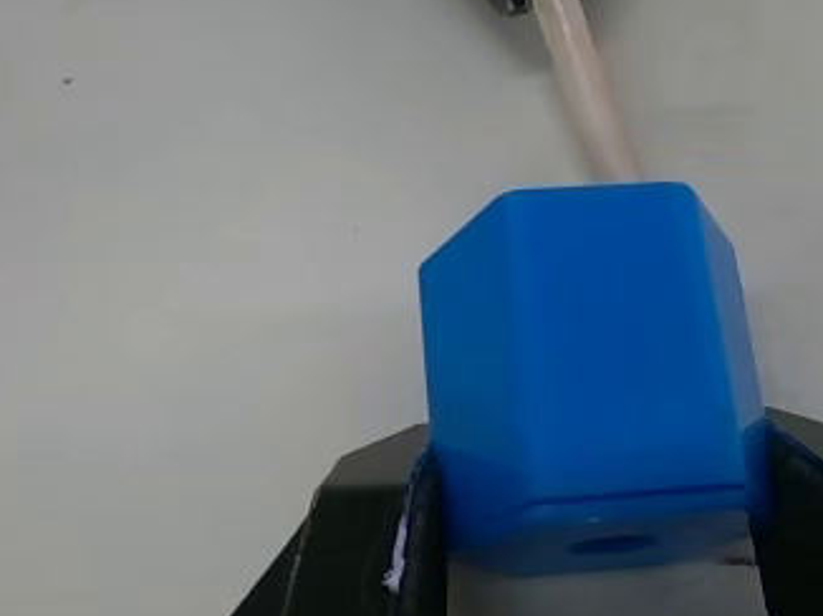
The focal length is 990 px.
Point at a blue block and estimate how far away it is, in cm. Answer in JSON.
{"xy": [592, 372], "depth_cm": 8.0}
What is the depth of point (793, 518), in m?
0.08
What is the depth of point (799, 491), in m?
0.08
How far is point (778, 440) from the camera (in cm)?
8.6
